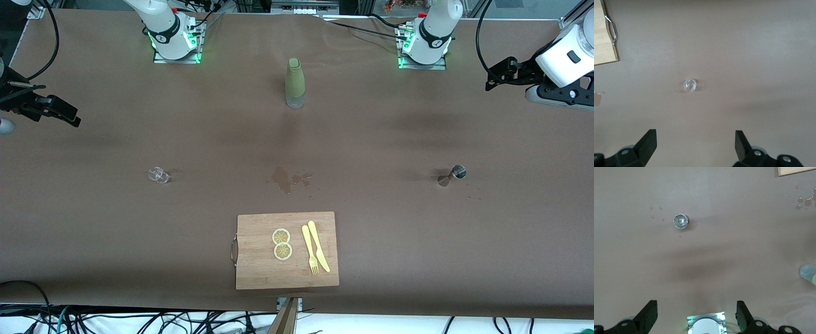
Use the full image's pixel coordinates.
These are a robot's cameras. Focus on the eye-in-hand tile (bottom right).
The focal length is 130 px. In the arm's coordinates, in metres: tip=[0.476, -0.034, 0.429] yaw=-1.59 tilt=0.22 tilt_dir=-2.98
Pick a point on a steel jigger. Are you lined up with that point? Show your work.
Steel jigger: at (681, 221)
Where the gripper would land: (699, 236)
Offset right in the picture ≈ -0.059 m
Offset up in the picture ≈ 0.073 m
Picture right, in the arm's axes = (cos(yaw), sin(yaw)) = (cos(-1.59), sin(-1.59)) = (-0.019, -1.000)
Picture up, in the arm's axes = (-sin(yaw), cos(yaw)) = (1.000, -0.019)
Move = offset right × picture right + offset up × picture up = -0.059 × (-0.019, -1.000) + 0.073 × (1.000, -0.019) = (0.074, 0.058) m
Target = tip + move = (0.476, -0.034) + (0.074, 0.058) = (0.550, 0.024) m
Distance to move = √(0.074² + 0.058²) = 0.094 m
Lined up (within 0.02 m)? 0.094 ≥ 0.02, so no
